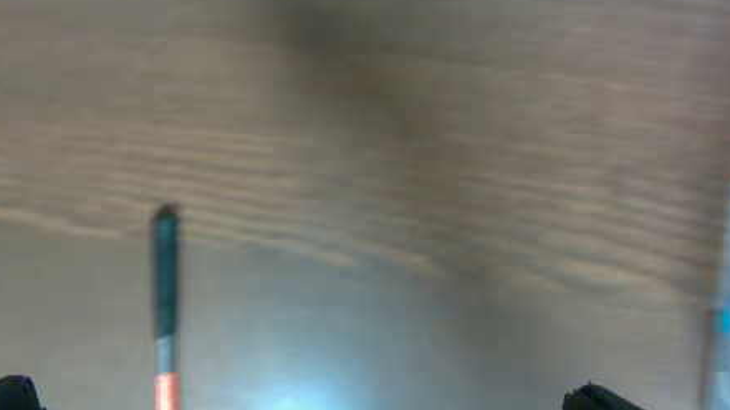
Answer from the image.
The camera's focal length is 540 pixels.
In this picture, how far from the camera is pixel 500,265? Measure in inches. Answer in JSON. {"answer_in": 14.3}
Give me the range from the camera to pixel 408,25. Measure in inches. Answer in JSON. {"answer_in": 14.8}
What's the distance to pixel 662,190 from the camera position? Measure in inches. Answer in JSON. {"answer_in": 14.7}
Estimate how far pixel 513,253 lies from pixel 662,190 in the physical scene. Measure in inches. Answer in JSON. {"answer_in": 4.1}
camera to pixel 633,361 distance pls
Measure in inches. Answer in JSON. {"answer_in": 14.3}
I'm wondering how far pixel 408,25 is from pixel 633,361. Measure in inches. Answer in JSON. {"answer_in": 10.4}
